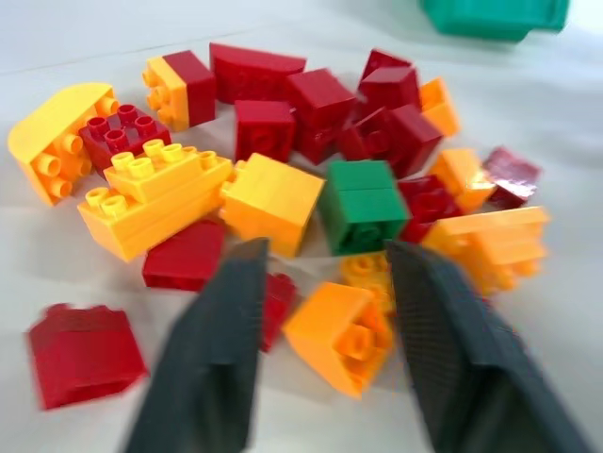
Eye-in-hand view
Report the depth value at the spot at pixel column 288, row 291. about 157 millimeters
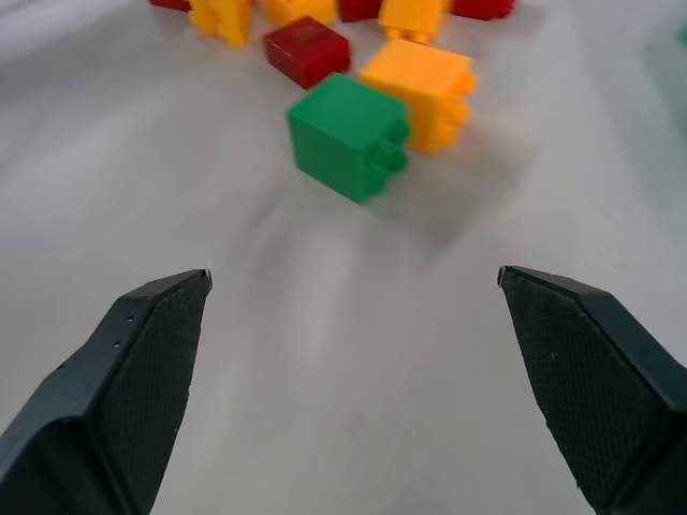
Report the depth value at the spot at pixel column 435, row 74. about 174 millimeters
